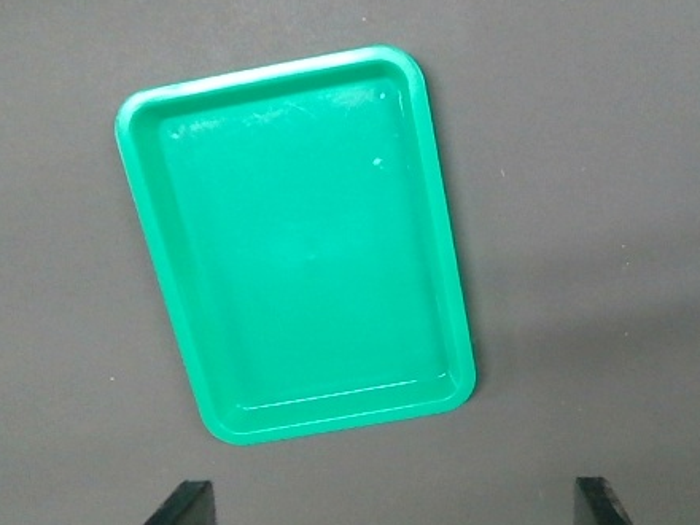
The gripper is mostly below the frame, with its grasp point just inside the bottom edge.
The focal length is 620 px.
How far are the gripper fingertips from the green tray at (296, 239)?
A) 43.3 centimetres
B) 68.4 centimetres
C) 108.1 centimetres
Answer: A) 43.3 centimetres
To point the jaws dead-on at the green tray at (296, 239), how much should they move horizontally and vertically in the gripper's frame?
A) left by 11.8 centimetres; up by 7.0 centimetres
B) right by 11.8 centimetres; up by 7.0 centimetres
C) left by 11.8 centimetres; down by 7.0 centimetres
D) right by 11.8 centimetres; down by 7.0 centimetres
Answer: A) left by 11.8 centimetres; up by 7.0 centimetres
